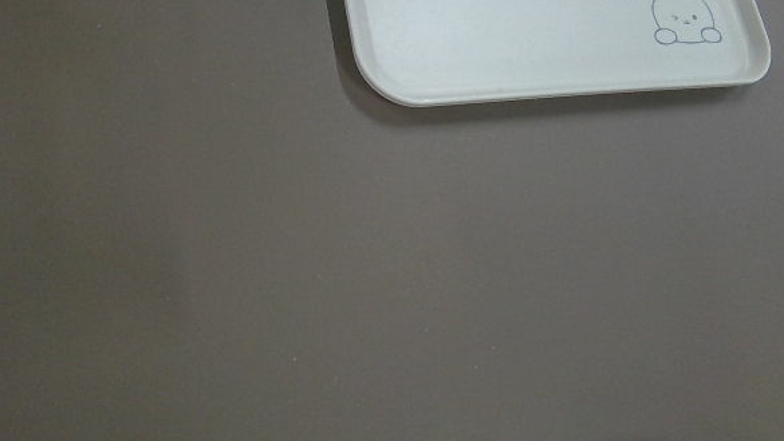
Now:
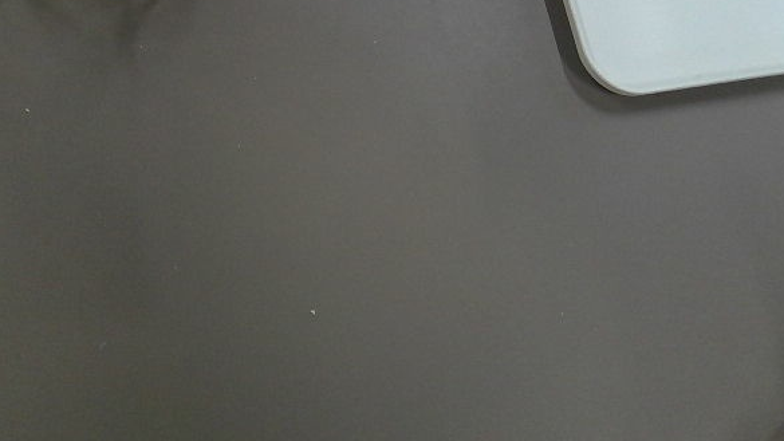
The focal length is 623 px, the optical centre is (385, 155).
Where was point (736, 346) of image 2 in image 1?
[512, 400]
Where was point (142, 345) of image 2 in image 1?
out of view
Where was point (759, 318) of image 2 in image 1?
[543, 367]
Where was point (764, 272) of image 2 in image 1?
[555, 315]
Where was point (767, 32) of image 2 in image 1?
[586, 48]
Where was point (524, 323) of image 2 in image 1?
[246, 369]
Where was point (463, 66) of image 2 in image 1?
[211, 63]
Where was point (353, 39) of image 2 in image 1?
[73, 25]
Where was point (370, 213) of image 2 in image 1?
[61, 231]
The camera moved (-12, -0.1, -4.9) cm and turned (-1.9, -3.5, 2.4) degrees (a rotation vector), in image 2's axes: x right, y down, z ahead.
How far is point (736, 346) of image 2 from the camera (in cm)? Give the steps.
Match in image 1: (512, 400)
Lens distortion: small
Without the rotation = (512, 400) rotated by (1.9, 3.5, -2.4) degrees = (560, 374)
Parallax in x = 560 - 736 = -176 px
Pixels from centre = 560 - 385 = 175 px
Depth = (focal length · move right - pixels from centre · move ahead) / parallax = (623 · (-12) - 175 · (-4.9)) / (-176) = (-7476 - (-857.5)) / (-176) = -6618.5 / (-176) = 37.6 cm
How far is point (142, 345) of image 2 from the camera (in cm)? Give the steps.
Match in image 1: out of view, so can't triangulate
Depth by eye ≈ 29.8 cm
